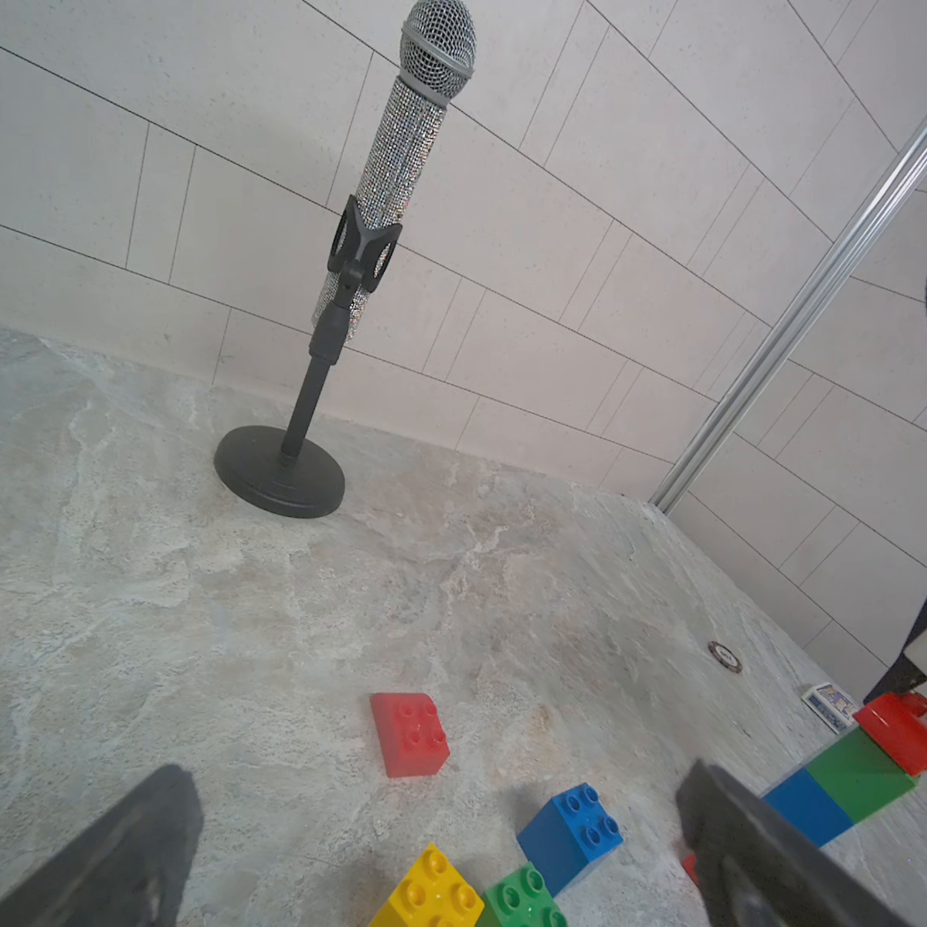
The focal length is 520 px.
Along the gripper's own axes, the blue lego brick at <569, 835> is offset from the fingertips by 6 centimetres right, 17 centimetres down and 9 centimetres forward.
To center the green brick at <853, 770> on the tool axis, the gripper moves 24 centimetres right and 19 centimetres down.
